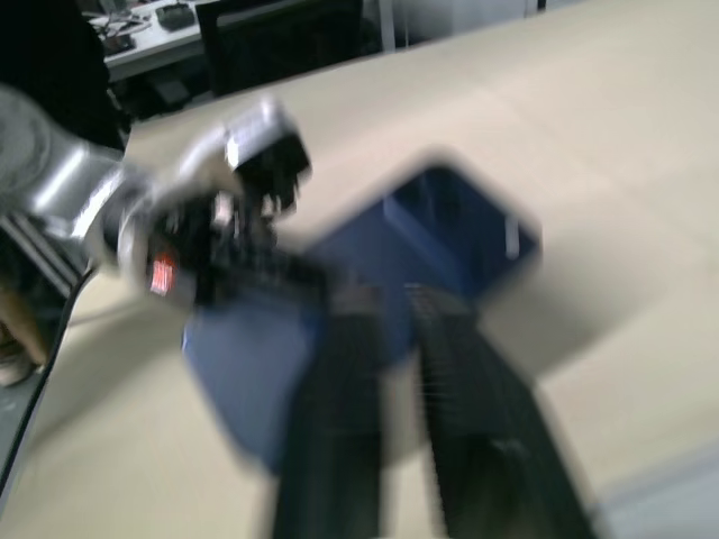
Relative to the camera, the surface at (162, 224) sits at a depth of 0.21 m.
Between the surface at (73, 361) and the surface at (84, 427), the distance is 0.07 m.
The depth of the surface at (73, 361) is 0.32 m.
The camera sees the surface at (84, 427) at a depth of 0.27 m.
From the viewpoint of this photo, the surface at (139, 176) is 0.25 m away.
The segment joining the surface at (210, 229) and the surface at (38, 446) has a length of 0.19 m.
